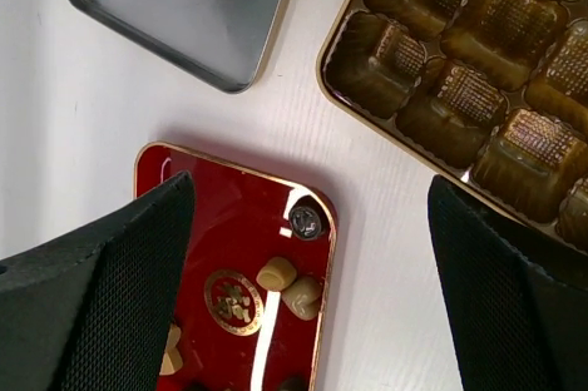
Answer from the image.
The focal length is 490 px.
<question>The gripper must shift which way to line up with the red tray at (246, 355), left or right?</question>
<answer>left</answer>
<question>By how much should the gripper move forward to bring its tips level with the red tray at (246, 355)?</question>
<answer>about 2.5 cm</answer>
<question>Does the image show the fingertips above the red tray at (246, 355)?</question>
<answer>yes</answer>
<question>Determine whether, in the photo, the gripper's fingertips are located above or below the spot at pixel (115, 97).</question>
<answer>below</answer>
